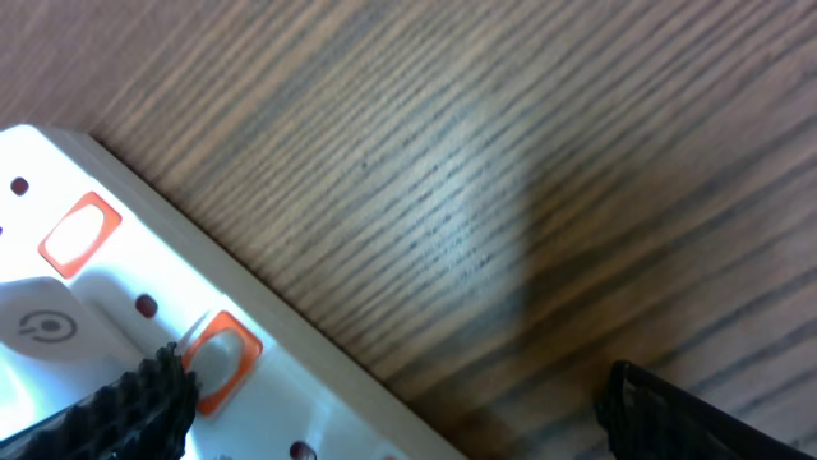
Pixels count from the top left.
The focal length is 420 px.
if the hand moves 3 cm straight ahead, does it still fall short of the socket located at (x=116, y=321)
nope

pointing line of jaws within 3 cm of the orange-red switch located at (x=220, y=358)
nope

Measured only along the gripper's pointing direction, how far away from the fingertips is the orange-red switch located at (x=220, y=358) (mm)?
roughly 6 mm

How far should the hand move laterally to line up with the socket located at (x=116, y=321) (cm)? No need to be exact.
left by 7 cm

